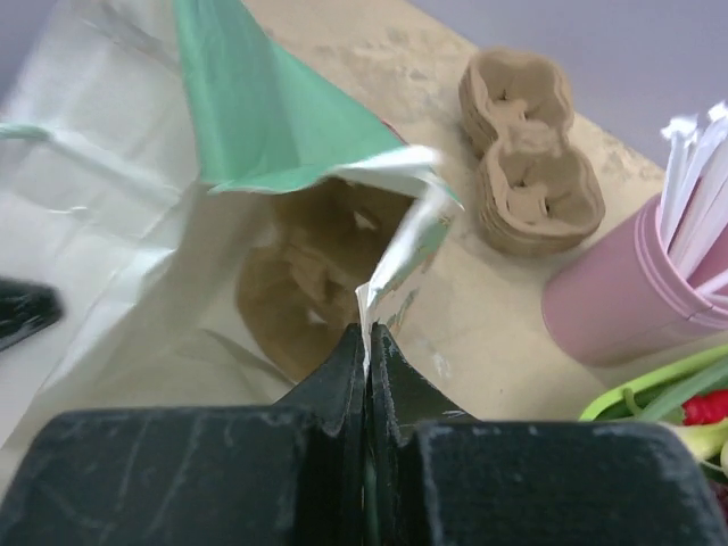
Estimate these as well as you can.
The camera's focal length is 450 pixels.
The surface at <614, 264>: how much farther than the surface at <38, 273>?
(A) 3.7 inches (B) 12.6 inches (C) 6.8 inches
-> (C) 6.8 inches
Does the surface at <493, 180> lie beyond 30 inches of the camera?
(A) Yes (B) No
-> (B) No
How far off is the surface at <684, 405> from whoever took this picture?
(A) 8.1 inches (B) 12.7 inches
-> (B) 12.7 inches
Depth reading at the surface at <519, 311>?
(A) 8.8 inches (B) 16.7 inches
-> (B) 16.7 inches
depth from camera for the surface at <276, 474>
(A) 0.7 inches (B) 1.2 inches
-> (B) 1.2 inches
